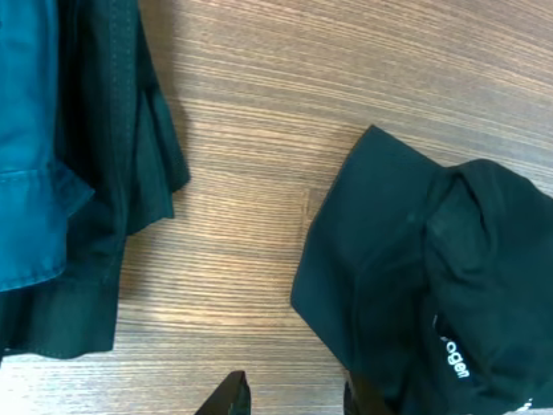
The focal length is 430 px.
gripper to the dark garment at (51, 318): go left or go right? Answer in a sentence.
The lateral correction needed for the dark garment at (51, 318) is to the left.

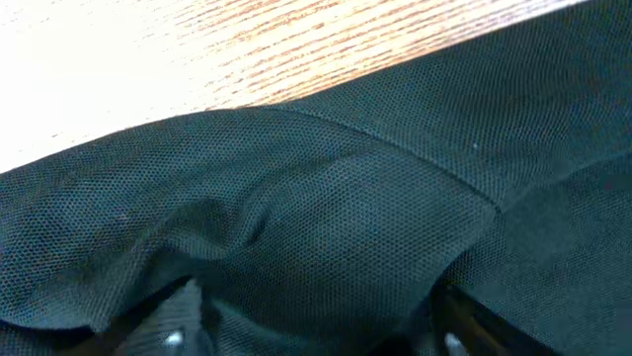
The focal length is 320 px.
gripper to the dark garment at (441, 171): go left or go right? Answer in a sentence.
The lateral correction needed for the dark garment at (441, 171) is to the right.

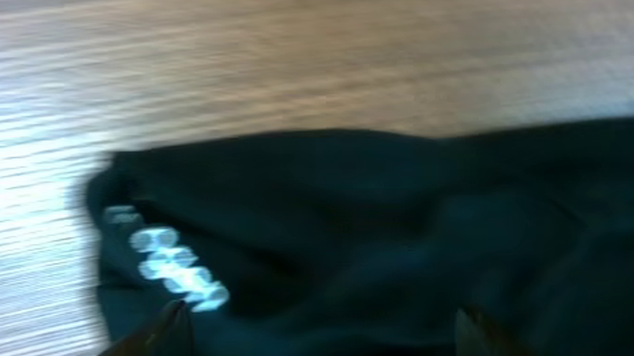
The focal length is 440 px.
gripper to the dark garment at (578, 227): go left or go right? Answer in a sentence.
The lateral correction needed for the dark garment at (578, 227) is to the right.

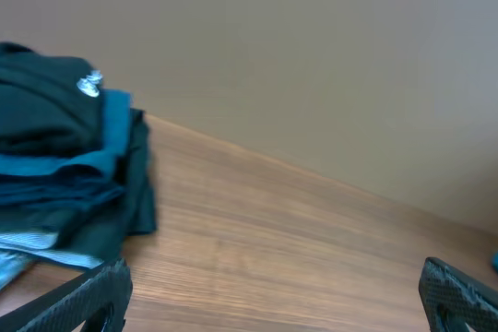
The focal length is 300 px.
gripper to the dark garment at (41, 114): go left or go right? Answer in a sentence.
The lateral correction needed for the dark garment at (41, 114) is to the left.

